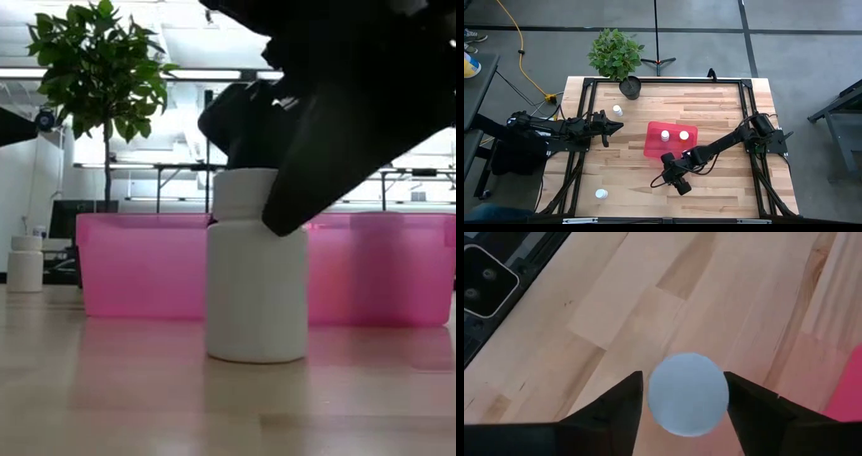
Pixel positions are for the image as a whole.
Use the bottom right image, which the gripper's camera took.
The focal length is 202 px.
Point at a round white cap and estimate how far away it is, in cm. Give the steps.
Location: (689, 392)
Opposite edges: (688, 352), (688, 436)
Size in pixels = 436 - 352 = 84 px
Physical size ≈ 3.5 cm
Distance = focal length · physical size / size in pixels = 202 · 3.5 / 84 = 8.4 cm
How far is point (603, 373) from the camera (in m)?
0.158
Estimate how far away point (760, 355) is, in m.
0.160
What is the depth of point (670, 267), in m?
0.181
